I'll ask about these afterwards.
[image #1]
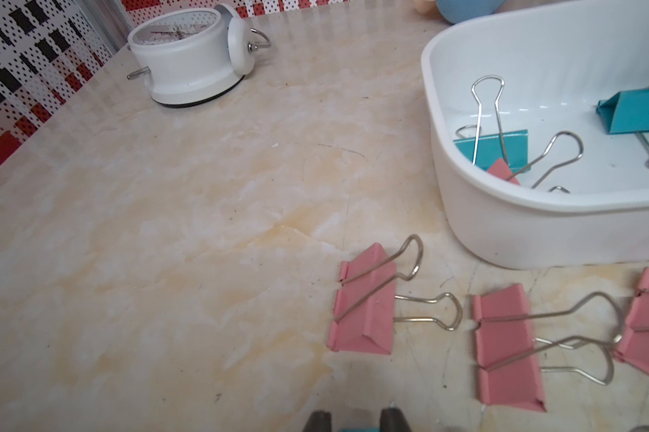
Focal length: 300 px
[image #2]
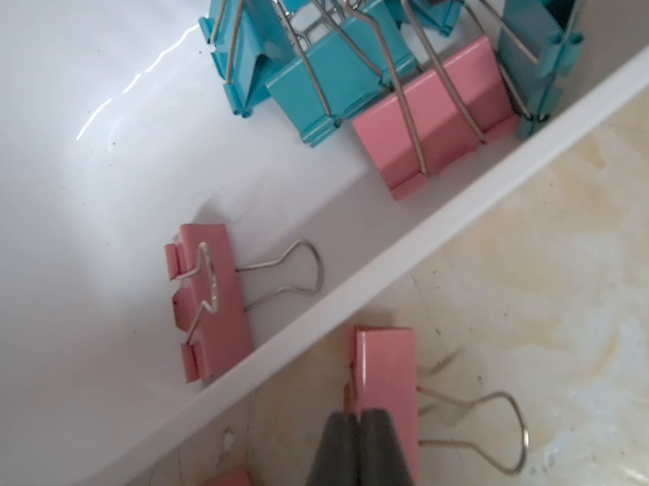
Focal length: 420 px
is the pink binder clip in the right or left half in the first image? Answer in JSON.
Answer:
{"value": "right"}
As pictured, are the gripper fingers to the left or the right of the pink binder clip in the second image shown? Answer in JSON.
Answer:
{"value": "right"}
